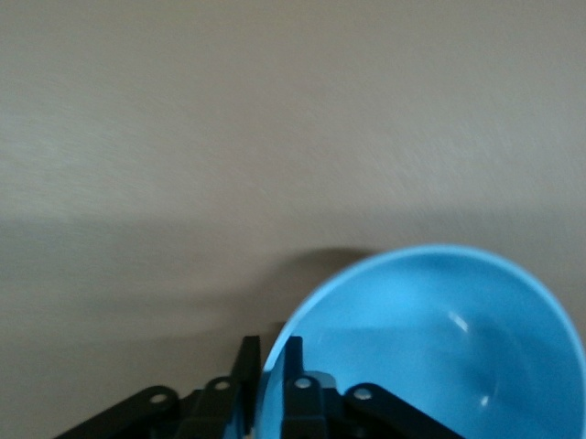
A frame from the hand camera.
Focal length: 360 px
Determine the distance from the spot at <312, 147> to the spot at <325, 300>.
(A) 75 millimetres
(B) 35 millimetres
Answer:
A
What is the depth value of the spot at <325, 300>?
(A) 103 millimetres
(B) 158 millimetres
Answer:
B
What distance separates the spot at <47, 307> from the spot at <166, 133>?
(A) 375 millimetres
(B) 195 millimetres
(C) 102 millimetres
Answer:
C
